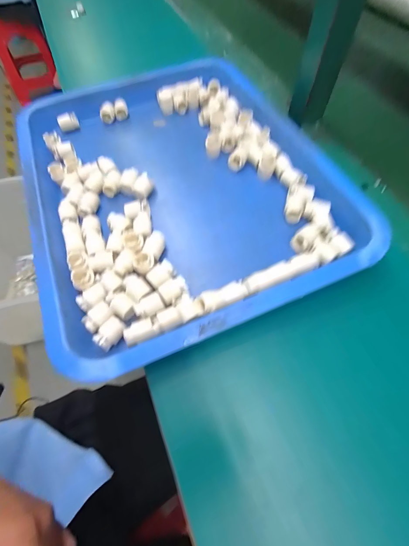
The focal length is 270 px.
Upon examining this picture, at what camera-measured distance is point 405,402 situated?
11.79 inches

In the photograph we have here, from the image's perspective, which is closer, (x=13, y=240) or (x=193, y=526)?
(x=193, y=526)

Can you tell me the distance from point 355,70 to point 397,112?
11.1 cm

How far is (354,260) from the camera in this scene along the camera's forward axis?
252 millimetres

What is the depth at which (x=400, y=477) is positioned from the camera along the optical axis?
0.272m

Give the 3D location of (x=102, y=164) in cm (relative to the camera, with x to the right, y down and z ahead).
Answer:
(-13.3, -14.1, 34.9)

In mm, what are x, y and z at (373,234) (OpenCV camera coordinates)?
(165, -37, 262)

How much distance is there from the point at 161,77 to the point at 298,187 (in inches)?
12.32

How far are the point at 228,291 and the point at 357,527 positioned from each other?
0.262 m

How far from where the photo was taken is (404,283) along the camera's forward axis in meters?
0.306

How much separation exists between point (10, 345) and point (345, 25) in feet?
3.933

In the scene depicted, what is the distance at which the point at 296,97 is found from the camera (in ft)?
1.253

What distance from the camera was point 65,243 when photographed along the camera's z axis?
29.6cm

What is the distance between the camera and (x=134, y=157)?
1.357 ft

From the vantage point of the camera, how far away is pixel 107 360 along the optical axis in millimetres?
220

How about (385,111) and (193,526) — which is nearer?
(193,526)

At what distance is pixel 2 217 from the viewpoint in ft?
2.780

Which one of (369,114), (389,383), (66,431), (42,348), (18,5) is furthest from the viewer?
(18,5)

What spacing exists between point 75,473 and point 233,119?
0.502 m

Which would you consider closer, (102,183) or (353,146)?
(102,183)

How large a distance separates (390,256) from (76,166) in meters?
0.403

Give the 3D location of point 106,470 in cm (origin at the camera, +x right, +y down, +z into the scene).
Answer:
(-12.1, 24.2, 33.1)

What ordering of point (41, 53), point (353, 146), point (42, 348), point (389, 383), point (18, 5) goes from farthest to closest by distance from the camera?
point (41, 53)
point (18, 5)
point (42, 348)
point (353, 146)
point (389, 383)
